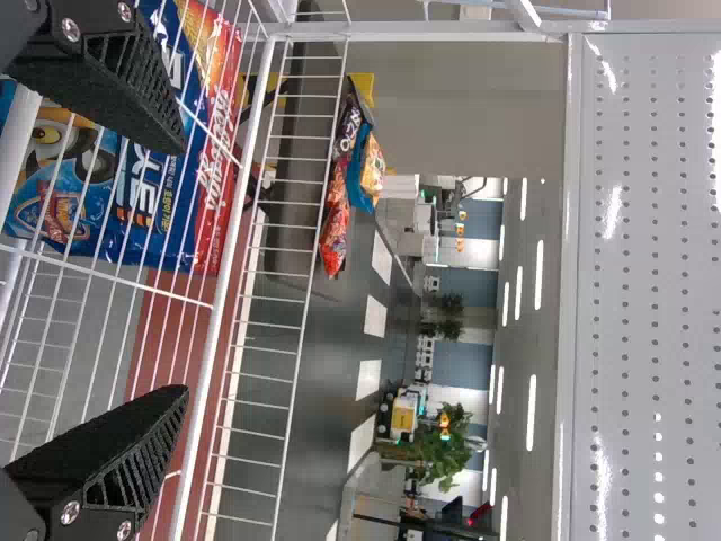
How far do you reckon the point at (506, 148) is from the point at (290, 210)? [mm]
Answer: 1238 millimetres
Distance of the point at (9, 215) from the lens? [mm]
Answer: 388 millimetres
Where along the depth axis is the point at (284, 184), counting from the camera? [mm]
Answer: 1107 millimetres
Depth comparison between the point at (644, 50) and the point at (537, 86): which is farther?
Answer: the point at (537, 86)
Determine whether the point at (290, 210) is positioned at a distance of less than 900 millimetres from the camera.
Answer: no
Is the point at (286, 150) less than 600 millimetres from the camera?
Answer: no
